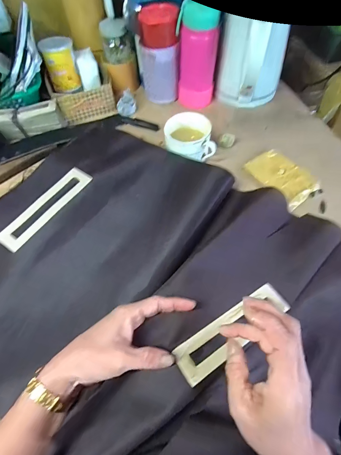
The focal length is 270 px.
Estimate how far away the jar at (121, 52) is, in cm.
62.3
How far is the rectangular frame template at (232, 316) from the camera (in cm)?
32.9
